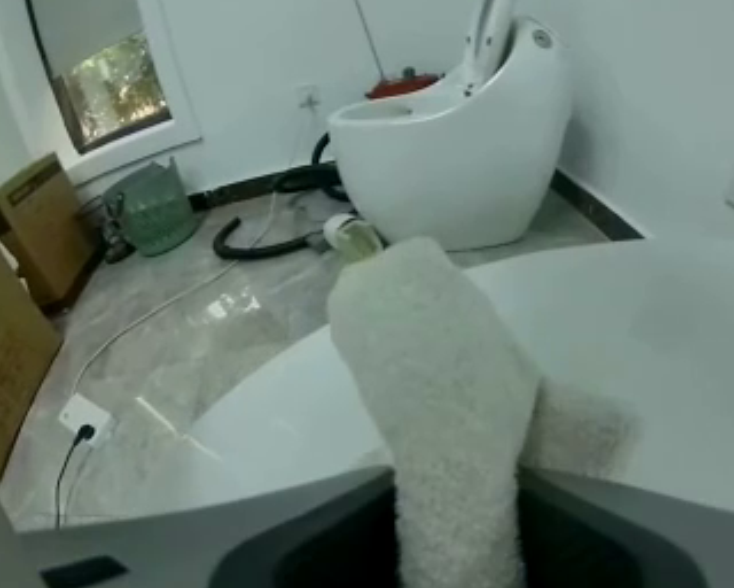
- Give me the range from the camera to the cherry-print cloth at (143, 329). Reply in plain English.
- The camera can't see the cherry-print cloth from here.
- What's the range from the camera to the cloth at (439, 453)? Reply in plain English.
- Its depth is about 8.9 cm.
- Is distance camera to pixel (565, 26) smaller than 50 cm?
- No
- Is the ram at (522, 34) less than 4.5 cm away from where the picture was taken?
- I don't see the ram anywhere in the frame.
